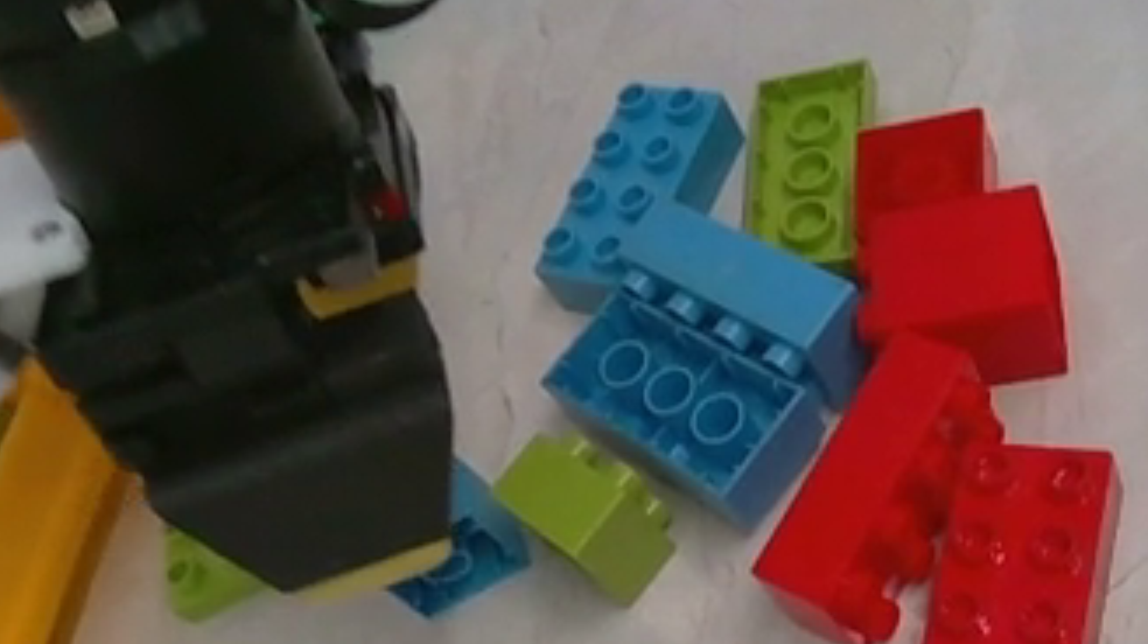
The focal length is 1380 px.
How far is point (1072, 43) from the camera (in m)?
0.357
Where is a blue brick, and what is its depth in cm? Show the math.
Pixel: (666, 141)
Edges: (579, 310), (697, 91)
Size in pixels = sqrt((697 - 579)^2 + (310 - 91)^2) = 249 px
Actual size: about 6.6 cm
Depth = focal length * actual size / size in pixels = 1380 * 6.6 / 249 = 36.6 cm
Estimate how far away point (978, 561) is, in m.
0.281
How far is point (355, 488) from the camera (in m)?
0.264
